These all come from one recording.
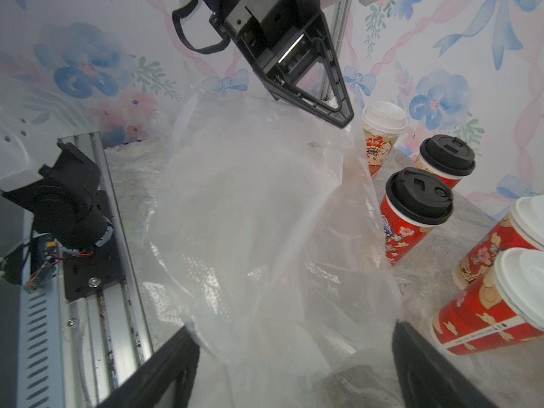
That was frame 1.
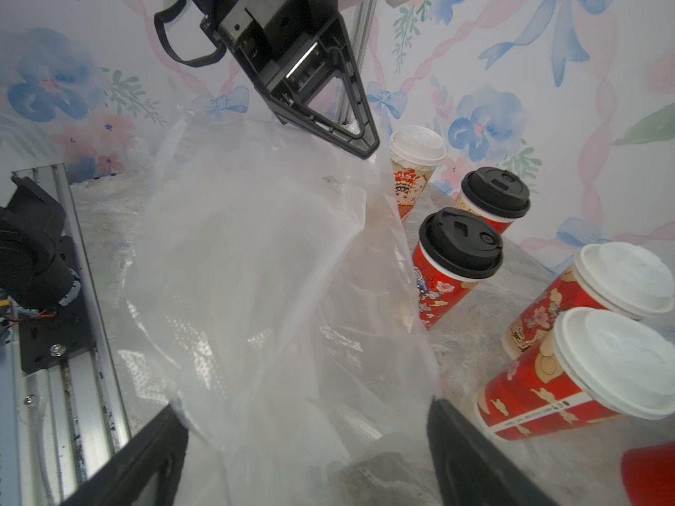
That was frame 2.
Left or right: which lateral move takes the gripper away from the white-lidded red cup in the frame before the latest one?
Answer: Left
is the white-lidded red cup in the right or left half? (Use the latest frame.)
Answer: Right
